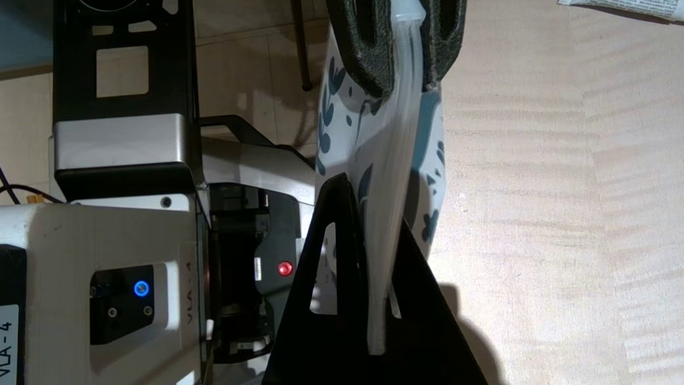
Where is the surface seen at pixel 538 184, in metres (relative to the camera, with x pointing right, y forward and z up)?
(0.111, 0.245, 0.005)

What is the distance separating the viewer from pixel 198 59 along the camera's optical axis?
108.6 cm

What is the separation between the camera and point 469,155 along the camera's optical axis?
0.816 feet

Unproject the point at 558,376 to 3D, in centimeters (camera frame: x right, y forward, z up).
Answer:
(11.7, 23.2, -10.0)

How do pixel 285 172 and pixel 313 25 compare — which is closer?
pixel 285 172

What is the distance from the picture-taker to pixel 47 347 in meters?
0.202

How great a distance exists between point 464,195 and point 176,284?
10.89 inches

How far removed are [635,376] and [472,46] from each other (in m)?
0.203

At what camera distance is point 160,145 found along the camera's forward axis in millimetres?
428

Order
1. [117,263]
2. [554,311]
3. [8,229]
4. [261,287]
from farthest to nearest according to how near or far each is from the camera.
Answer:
[261,287] → [117,263] → [554,311] → [8,229]

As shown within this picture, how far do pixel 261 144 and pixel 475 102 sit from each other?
610 millimetres

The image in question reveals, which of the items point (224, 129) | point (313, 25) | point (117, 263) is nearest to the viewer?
point (117, 263)

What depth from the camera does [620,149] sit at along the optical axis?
24.5 cm

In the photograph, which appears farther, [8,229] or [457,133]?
[457,133]

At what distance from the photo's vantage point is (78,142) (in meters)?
0.427

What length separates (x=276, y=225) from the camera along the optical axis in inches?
30.36

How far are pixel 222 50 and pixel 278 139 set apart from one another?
0.283 metres

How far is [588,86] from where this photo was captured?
250mm

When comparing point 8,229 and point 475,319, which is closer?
point 8,229

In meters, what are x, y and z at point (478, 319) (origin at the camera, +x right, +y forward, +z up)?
(0.076, 0.238, -0.071)

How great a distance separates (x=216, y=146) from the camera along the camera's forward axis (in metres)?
0.799

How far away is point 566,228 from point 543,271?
0.090 feet

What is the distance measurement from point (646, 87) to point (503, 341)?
0.540 feet
